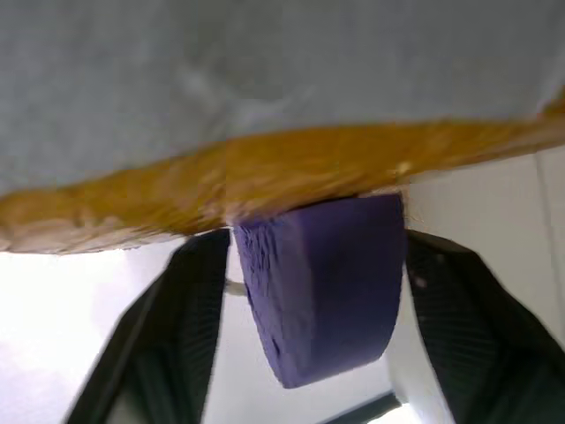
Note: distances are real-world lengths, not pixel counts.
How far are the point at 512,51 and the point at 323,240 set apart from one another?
4.4 cm

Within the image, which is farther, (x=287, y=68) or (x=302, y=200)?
(x=302, y=200)

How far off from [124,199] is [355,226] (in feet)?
0.150

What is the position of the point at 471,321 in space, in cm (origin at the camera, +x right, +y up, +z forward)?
(3.7, -2.1, 6.7)

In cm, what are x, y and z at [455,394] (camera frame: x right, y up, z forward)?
(3.6, -3.8, 7.3)

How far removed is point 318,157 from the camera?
0.061 meters

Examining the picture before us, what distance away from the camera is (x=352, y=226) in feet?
0.236

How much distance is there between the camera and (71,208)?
67mm

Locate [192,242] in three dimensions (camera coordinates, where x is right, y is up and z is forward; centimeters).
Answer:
(-2.3, -0.8, 9.0)

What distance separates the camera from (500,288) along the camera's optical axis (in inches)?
2.73

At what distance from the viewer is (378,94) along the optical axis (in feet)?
0.172

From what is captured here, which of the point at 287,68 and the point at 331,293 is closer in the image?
the point at 287,68

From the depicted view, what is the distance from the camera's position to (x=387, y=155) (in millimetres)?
64

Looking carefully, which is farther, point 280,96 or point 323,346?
point 323,346

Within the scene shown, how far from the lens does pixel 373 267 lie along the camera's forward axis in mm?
76

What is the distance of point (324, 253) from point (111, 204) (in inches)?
1.70

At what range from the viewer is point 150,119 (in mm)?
52

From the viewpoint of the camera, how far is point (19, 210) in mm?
66

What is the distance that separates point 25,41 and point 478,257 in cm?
9.0
